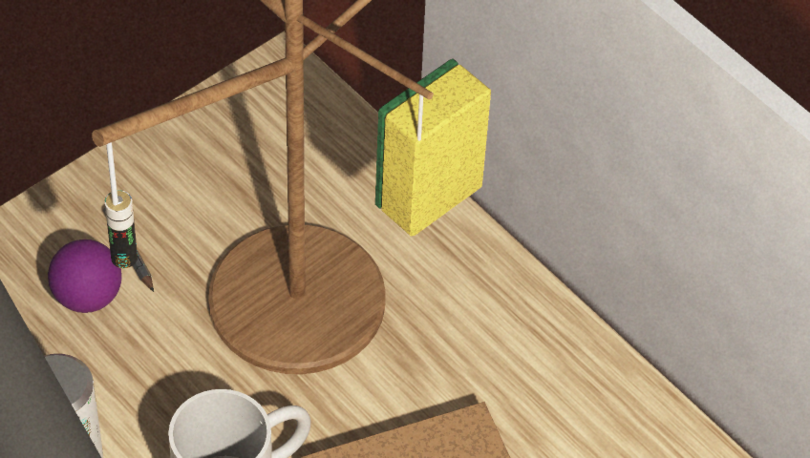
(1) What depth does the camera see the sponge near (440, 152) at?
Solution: Roughly 167 cm.
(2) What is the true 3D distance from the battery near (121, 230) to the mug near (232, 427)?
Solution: Roughly 22 cm.
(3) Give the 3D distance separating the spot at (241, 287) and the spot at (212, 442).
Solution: Roughly 15 cm.
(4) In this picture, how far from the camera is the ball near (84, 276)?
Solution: Roughly 189 cm.
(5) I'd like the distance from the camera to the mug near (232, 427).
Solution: Roughly 182 cm.
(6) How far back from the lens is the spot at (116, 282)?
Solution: Roughly 190 cm.
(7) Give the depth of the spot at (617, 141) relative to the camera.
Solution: Roughly 212 cm.
